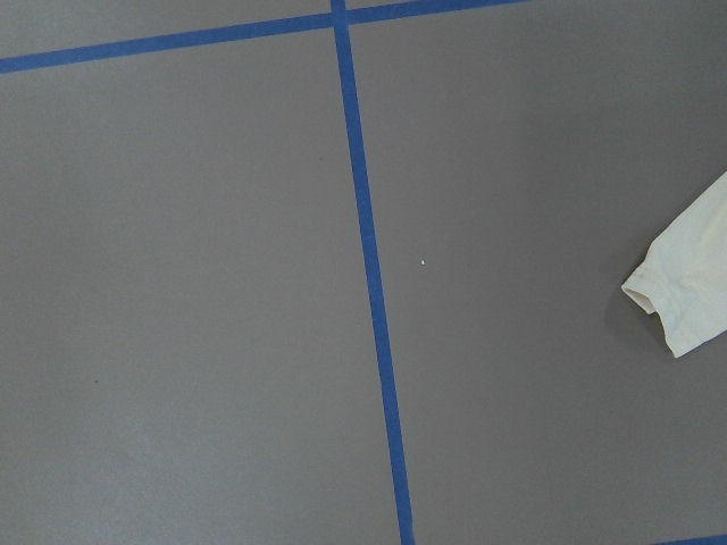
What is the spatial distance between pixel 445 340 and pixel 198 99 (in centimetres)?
24.0

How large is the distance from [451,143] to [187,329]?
0.738 feet

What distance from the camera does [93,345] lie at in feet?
1.222

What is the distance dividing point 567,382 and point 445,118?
20.3 cm

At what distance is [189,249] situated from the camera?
0.369 meters

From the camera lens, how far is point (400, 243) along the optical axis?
0.368 m

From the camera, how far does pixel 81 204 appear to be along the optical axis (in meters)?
0.368

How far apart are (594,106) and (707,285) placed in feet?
0.473

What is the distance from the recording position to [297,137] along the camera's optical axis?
0.365 metres

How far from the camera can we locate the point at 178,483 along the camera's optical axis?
377 mm

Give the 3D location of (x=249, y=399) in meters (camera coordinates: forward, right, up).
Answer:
(0.373, -0.081, -0.087)

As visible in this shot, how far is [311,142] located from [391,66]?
75 mm

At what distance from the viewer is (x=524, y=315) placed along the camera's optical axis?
0.370 metres

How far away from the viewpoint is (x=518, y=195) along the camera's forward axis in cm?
36.6

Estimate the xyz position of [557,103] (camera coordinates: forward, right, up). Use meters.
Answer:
(0.363, 0.133, 0.118)

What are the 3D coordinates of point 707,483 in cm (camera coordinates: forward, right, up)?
(37.5, 24.5, -14.8)

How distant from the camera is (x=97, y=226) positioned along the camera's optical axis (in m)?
0.369

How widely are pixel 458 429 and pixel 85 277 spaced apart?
0.283 metres
